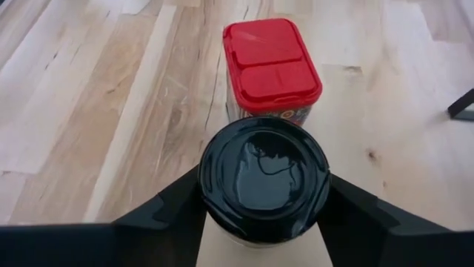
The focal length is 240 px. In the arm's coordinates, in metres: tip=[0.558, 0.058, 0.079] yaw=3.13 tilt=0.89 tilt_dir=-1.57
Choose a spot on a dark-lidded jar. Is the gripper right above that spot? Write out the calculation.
Dark-lidded jar: pixel (264, 182)
Where the gripper would land: (260, 176)
Error right in the picture: about -0.001 m
Error up in the picture: about -0.011 m
Picture right, in the arm's axes = (cos(yaw), sin(yaw)) = (cos(3.13), sin(3.13)) = (-1.000, 0.012)
Picture up, in the arm's axes = (-sin(yaw), cos(yaw)) = (-0.012, -1.000)
Move = error right * picture right + error up * picture up = -0.001 * (-1.000, 0.012) + (-0.011) * (-0.012, -1.000) = (0.001, 0.011) m
Target = tip + move = (0.558, 0.058) + (0.001, 0.011) = (0.559, 0.069) m
Distance to move = sqrt(0.001^2 + 0.011^2) = 0.011 m
Lined up (within 0.02 m)? 0.011 < 0.02, so yes
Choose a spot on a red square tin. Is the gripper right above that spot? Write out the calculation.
Red square tin: pixel (272, 68)
Where the gripper would land: (260, 176)
Error right in the picture: about 0.008 m
Error up in the picture: about 0.060 m
Picture right, in the arm's axes = (cos(yaw), sin(yaw)) = (cos(3.13), sin(3.13)) = (-1.000, 0.012)
Picture up, in the arm's axes = (-sin(yaw), cos(yaw)) = (-0.012, -1.000)
Move = error right * picture right + error up * picture up = 0.008 * (-1.000, 0.012) + 0.060 * (-0.012, -1.000) = (-0.009, -0.060) m
Target = tip + move = (0.558, 0.058) + (-0.009, -0.060) = (0.549, -0.002) m
Distance to move = sqrt((-0.009)^2 + (-0.060)^2) = 0.061 m
Lined up (within 0.02 m)? 0.061 >= 0.02, so no
